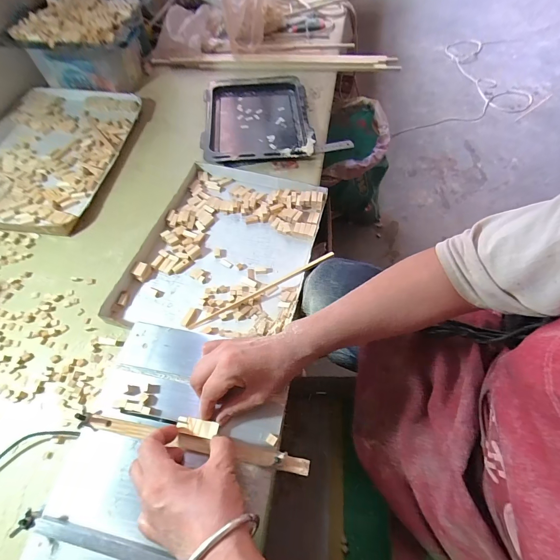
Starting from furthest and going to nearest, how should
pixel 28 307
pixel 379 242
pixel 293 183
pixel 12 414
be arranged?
pixel 379 242, pixel 293 183, pixel 28 307, pixel 12 414

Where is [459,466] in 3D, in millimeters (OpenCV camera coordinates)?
(194, 201, 340)

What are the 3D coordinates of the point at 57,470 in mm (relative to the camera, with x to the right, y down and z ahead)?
(-295, 253, 418)

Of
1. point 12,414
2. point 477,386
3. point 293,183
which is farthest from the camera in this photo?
point 293,183

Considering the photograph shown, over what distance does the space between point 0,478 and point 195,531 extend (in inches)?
13.79

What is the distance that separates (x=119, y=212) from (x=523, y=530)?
761 mm

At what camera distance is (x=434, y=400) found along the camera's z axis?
0.417 metres

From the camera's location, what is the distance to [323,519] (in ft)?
2.065

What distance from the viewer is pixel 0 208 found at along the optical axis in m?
0.651

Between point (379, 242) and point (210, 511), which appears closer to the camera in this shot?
point (210, 511)

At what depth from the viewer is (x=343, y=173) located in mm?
1050

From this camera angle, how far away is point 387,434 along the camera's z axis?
18.02 inches

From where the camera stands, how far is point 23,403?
46.7 centimetres

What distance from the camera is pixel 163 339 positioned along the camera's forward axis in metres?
0.426

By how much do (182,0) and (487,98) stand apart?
1930 millimetres

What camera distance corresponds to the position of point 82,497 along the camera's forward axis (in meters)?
0.363

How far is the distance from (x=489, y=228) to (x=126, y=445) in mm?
461

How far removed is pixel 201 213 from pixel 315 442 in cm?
56.4

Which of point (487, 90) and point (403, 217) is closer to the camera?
point (403, 217)

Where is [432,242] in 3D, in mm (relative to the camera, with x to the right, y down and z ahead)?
(751, -187, 1559)

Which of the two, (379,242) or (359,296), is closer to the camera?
(359,296)

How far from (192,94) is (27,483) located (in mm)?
923

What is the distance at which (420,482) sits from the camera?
1.310 ft
